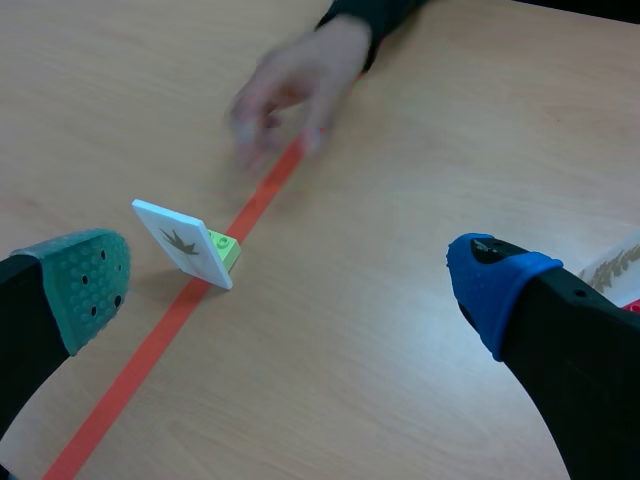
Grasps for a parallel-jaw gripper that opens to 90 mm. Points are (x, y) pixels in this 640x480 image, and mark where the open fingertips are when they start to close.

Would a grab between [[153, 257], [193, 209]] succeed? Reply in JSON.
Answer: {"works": true}

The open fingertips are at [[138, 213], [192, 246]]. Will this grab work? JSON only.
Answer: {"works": false, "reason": "finger_hits_object"}

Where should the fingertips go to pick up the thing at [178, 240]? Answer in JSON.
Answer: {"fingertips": [[159, 259], [199, 212]]}

